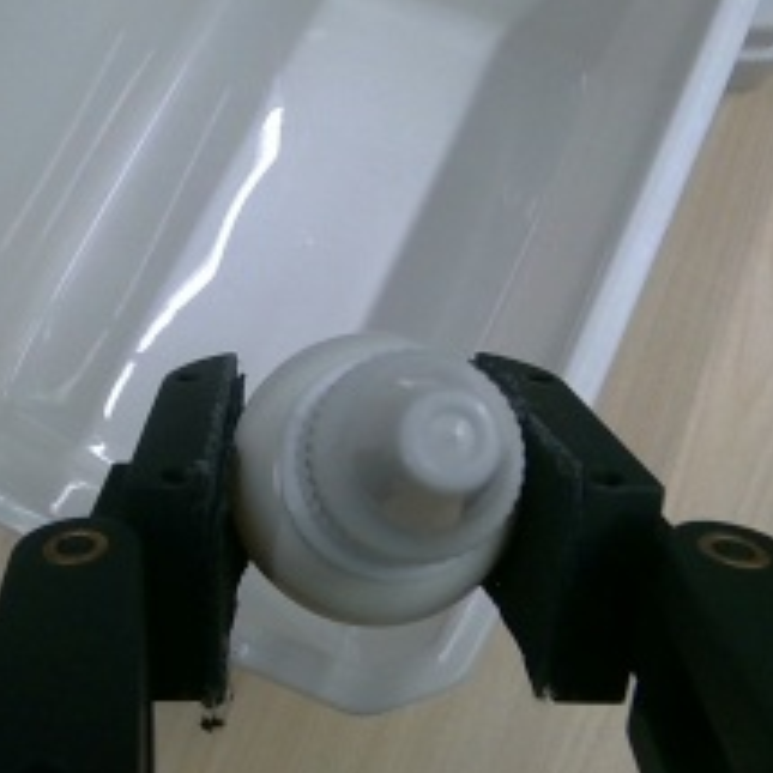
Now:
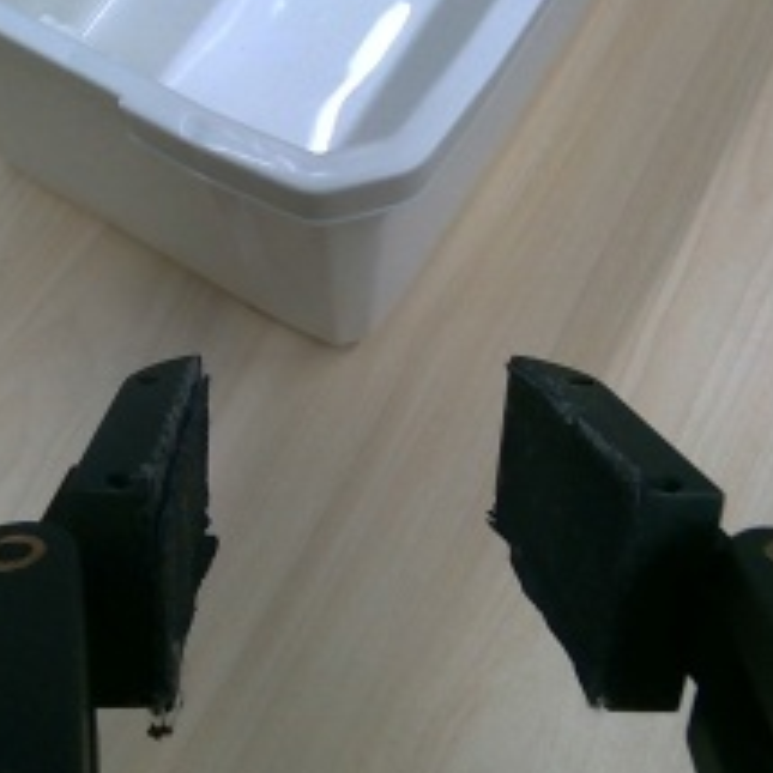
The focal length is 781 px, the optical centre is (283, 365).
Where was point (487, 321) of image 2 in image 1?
hidden
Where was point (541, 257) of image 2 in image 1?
hidden
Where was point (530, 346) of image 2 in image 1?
hidden
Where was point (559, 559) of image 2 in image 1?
on the gripper
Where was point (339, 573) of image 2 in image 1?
out of view
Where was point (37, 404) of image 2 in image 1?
hidden
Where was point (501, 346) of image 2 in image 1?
hidden
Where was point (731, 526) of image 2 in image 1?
hidden
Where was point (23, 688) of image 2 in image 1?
on the gripper
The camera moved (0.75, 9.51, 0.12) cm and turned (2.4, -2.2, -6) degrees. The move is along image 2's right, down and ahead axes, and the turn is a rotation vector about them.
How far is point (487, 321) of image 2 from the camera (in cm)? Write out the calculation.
Match in image 1: hidden, so can't triangulate
Depth: about 25.4 cm
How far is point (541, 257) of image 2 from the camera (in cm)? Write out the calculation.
Match in image 1: hidden, so can't triangulate
Depth: about 25.8 cm
